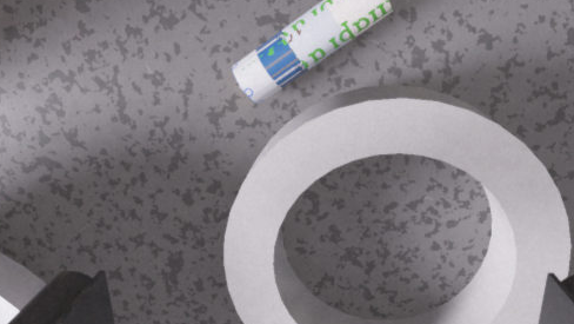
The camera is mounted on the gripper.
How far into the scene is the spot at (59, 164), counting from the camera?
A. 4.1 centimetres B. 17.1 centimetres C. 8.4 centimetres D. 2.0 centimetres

B.

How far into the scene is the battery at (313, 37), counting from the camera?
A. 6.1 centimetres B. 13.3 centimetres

B.

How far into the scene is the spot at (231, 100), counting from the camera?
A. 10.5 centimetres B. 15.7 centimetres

B.

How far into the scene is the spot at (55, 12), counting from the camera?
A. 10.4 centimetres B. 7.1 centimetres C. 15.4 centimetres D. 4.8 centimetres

C.

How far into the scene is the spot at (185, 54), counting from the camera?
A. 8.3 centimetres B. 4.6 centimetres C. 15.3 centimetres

C.

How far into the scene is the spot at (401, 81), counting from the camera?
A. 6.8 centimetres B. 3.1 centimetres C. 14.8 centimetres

C.

